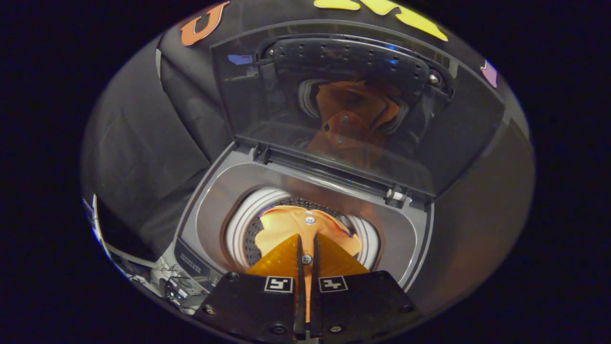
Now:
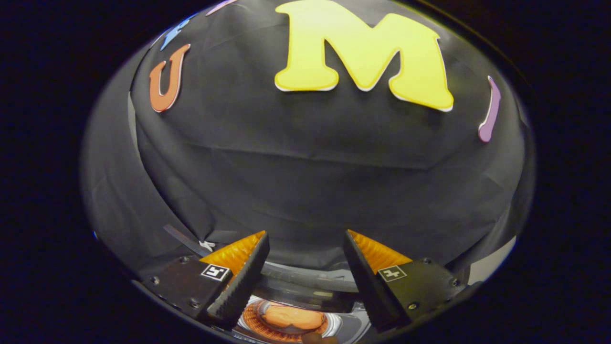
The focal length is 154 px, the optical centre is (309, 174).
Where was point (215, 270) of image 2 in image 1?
on the gripper
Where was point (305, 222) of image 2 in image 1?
hidden
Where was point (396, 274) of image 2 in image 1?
on the gripper
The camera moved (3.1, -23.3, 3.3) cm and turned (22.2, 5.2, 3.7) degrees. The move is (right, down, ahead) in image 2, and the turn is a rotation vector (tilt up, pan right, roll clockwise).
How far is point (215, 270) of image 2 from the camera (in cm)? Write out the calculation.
In image 1: it moves with the camera, so can't triangulate
Depth by eye ~ 6.3 cm
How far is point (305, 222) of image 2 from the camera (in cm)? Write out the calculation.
In image 1: hidden, so can't triangulate
Depth by eye ~ 49.1 cm
